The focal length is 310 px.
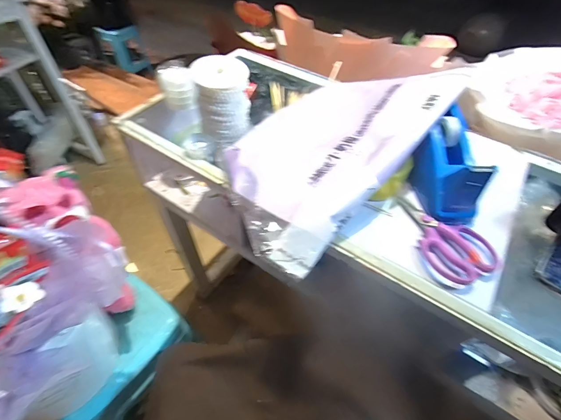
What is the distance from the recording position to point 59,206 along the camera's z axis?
1.560ft

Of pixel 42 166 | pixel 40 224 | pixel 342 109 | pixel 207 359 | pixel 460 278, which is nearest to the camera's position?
pixel 460 278

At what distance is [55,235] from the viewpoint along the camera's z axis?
0.449m

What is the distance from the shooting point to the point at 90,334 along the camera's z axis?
0.600 meters

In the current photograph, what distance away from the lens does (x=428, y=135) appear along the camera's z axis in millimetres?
478

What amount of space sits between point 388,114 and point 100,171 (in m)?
1.516

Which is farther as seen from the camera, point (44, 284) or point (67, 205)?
point (67, 205)

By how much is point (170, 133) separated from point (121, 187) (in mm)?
1078

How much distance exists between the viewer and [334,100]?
2.031 feet

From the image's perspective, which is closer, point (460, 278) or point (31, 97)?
point (460, 278)

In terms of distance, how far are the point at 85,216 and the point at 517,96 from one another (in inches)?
39.71

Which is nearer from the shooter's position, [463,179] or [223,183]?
[463,179]

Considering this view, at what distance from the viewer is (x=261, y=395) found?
0.524 m

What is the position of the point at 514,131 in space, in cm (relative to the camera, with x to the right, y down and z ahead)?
(55.2, -18.5, 73.5)

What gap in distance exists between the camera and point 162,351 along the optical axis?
26.47 inches

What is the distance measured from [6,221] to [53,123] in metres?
1.529

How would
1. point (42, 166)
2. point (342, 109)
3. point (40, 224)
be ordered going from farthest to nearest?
1. point (42, 166)
2. point (342, 109)
3. point (40, 224)

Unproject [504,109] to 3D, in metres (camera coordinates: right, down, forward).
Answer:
(0.562, -0.252, 0.781)

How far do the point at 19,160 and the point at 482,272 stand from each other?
72.9 cm

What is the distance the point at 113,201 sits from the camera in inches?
62.75

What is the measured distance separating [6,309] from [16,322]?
0.020 meters

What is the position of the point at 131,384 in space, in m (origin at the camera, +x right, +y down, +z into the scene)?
(-0.304, 0.357, 0.640)

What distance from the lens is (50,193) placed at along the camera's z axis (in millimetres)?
477
